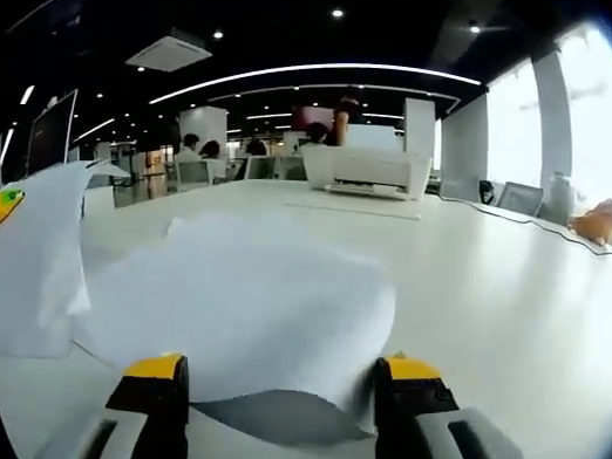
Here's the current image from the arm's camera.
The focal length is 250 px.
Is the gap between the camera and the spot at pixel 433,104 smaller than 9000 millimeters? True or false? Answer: true
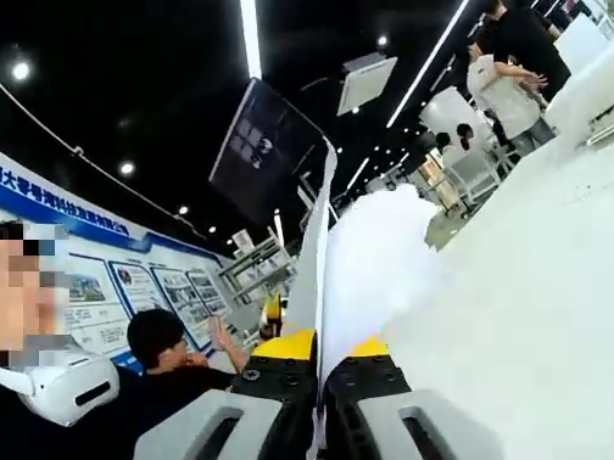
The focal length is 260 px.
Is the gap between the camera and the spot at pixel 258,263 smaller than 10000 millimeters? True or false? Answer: true
